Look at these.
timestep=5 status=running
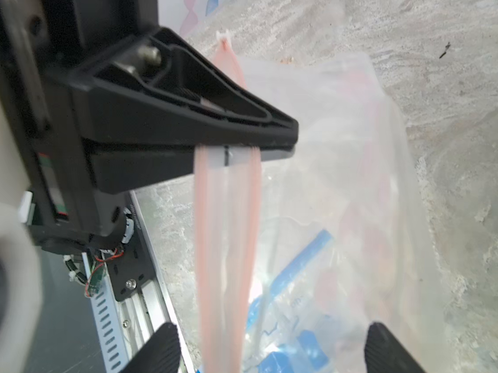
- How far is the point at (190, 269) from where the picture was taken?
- 17.0 inches
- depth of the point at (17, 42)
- 3.7 inches
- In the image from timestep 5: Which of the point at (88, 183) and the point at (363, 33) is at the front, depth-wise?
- The point at (88, 183)
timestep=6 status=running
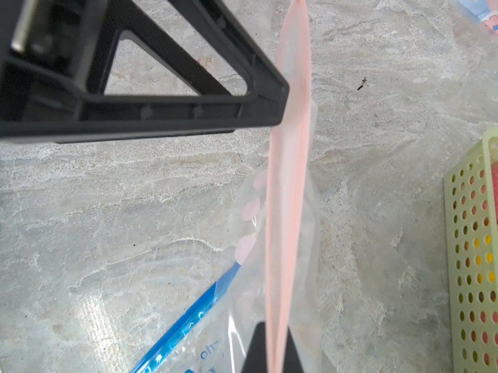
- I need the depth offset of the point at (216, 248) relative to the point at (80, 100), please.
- 10.0 inches
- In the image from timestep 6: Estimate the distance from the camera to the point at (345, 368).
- 11.2 inches
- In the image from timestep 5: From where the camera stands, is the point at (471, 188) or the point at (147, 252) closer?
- The point at (471, 188)
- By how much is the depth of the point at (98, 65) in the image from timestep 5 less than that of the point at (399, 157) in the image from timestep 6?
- 9.9 inches
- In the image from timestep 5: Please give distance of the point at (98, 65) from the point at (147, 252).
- 15.6 inches
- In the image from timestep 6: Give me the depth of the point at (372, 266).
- 12.3 inches
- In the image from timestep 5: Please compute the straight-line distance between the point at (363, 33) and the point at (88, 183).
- 16.5 inches
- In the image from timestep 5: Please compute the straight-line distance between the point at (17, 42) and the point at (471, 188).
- 15.1 inches
